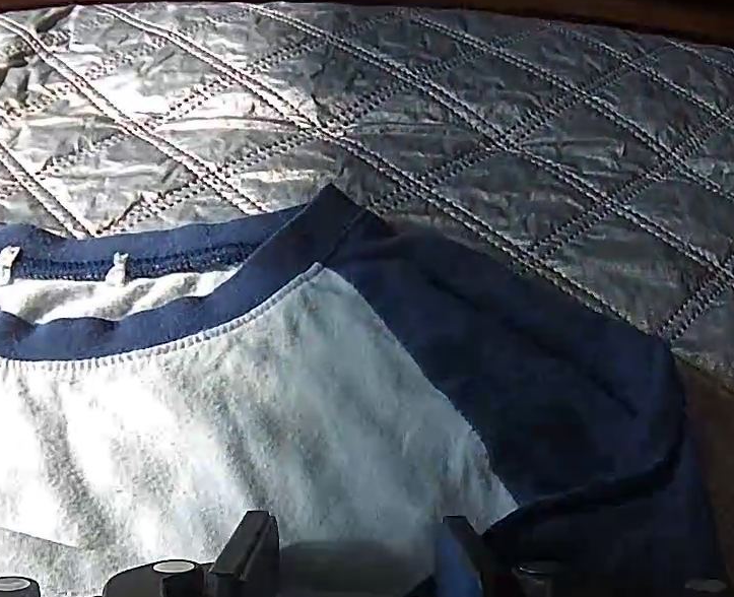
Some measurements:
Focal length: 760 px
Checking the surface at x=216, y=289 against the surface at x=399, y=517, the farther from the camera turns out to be the surface at x=216, y=289.
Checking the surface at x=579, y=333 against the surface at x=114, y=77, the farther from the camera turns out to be the surface at x=114, y=77.
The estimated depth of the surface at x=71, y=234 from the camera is 24.0 cm.
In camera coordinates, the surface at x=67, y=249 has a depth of 23.4 cm.
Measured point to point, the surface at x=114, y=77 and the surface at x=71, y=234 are 10.5 cm apart.
